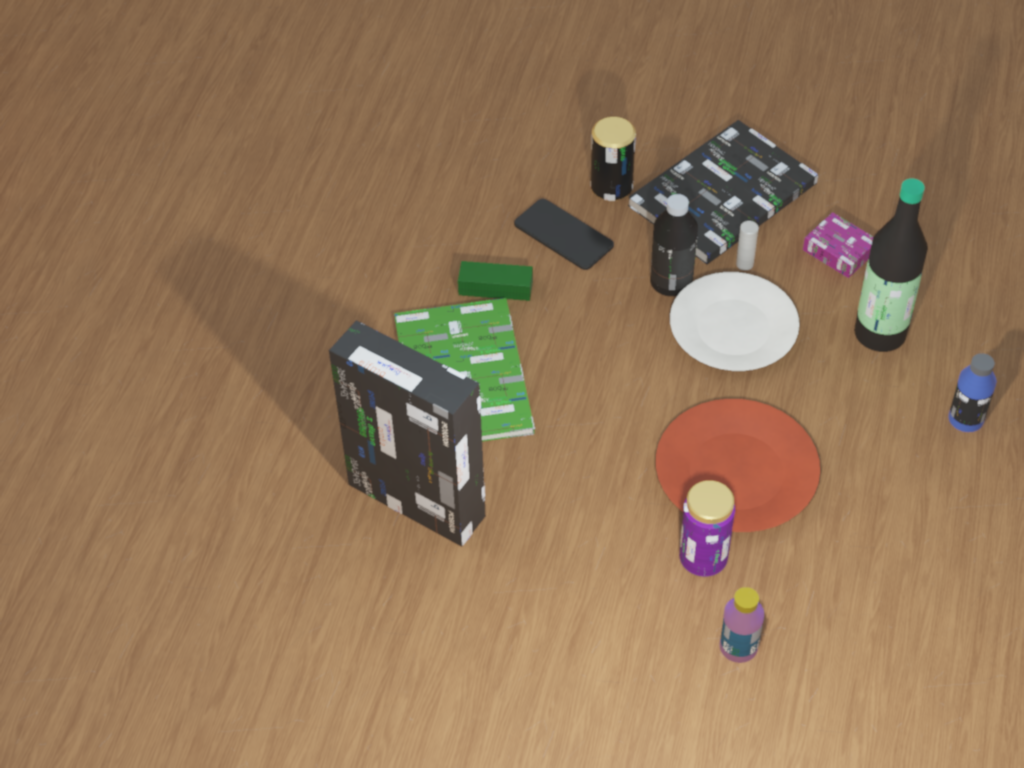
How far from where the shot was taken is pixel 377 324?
8.824ft

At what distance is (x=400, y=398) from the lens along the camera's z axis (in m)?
2.263

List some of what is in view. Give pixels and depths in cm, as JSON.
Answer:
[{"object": "can", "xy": [612, 158], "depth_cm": 275.8}, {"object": "box", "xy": [410, 431], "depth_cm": 230.7}]

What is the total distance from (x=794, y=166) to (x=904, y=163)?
0.179 metres

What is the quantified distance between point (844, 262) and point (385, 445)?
2.570 ft

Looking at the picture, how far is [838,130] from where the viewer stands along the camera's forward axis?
9.592 feet

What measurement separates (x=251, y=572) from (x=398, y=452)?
10.39 inches

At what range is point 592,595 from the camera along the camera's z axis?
2.400 metres

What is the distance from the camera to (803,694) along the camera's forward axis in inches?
90.78

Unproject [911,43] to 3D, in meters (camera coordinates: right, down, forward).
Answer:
(0.663, -0.565, 3.047)

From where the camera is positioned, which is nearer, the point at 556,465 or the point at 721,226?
the point at 556,465

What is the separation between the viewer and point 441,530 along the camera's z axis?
2448 mm

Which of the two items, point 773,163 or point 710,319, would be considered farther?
point 773,163

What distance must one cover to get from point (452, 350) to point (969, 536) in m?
0.764

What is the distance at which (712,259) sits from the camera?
2753mm

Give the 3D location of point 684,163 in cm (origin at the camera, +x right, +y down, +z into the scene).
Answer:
(26.8, -34.3, 285.6)

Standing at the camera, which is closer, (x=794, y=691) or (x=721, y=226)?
(x=794, y=691)

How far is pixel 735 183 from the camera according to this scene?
282.8 cm
